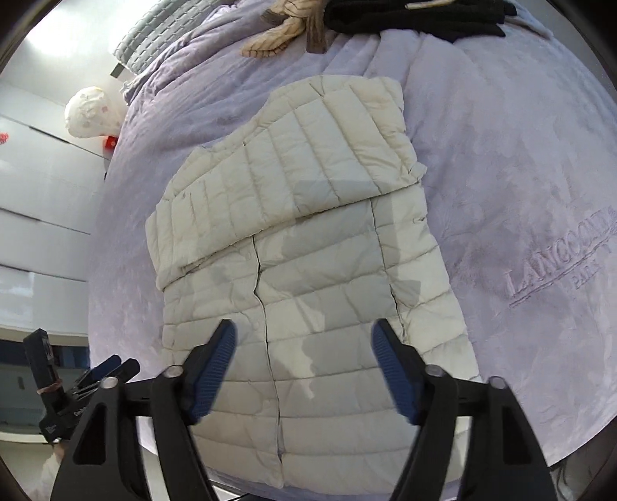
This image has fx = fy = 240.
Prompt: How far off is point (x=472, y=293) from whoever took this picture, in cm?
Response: roughly 19.4 cm

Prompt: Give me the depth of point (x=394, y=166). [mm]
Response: roughly 227 mm

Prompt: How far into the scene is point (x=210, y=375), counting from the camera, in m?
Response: roughly 0.075 m

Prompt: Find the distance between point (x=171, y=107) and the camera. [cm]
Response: roughly 66.3 cm

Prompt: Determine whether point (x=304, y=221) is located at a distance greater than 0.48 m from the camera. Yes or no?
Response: no

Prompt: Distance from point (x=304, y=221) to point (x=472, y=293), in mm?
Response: roughly 194 mm

